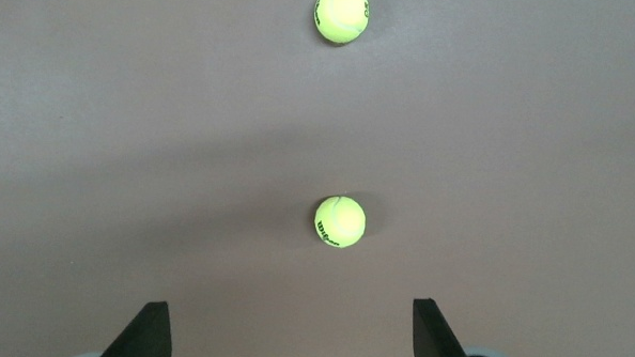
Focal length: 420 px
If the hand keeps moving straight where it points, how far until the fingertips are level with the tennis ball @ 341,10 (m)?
~0.341 meters.
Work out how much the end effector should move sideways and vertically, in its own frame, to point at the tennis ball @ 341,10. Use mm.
Right: 40 millimeters; up: 192 millimeters.
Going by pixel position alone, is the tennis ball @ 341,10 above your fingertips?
Yes.
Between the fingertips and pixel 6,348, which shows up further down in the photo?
Pixel 6,348.
